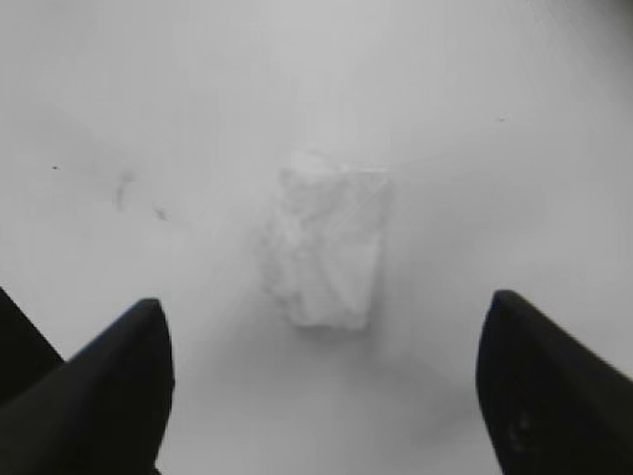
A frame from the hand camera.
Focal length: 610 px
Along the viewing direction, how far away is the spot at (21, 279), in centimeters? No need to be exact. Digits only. 26
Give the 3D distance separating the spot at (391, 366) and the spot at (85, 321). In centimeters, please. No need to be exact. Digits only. 13
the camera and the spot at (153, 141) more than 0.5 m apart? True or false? False.
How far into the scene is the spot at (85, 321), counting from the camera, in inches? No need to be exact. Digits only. 10
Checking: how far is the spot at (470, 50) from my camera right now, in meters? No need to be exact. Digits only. 0.22
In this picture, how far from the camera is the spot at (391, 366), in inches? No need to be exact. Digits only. 10
